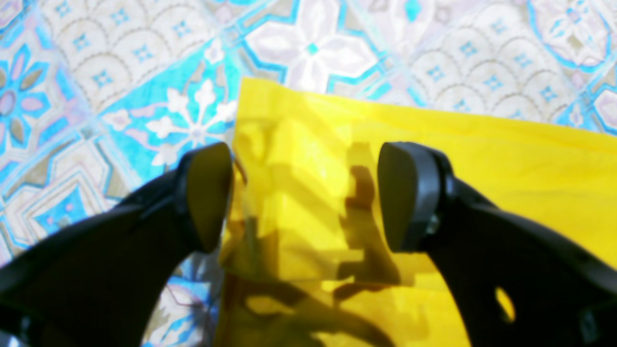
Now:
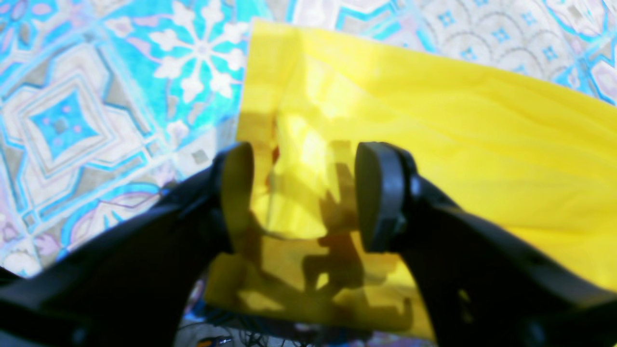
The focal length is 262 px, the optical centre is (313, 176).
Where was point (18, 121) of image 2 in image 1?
[22, 221]
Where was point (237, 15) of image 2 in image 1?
[228, 94]
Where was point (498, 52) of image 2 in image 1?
[492, 101]
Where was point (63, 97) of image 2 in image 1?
[65, 195]
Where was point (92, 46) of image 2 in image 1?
[91, 141]
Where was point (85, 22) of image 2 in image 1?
[82, 119]
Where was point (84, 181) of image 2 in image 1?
hidden
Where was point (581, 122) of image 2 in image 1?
[588, 161]
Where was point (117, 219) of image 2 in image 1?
hidden
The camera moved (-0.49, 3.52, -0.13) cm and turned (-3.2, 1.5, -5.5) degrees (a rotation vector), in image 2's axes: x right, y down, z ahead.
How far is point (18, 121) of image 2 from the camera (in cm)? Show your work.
In image 1: (22, 221)
Lens distortion: too large to triangulate
Depth by eye ≈ 15.1 cm
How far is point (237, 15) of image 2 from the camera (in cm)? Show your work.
In image 1: (228, 94)
Lens distortion: small
Corrected for the turn = (228, 94) rotated by (3.2, -1.5, 5.5) degrees = (228, 68)
Disparity in y = 68 − 15 = 53 px
Pixels from centre = 68 − 176 = -108 px
Depth = (focal length × move down − pixels from centre × move ahead) / disparity = (262 × 3.52 − (-108) × (-0.13)) / 53 = (922.24 − 14.04) / 53 = 908.2 / 53 = 17.1 cm
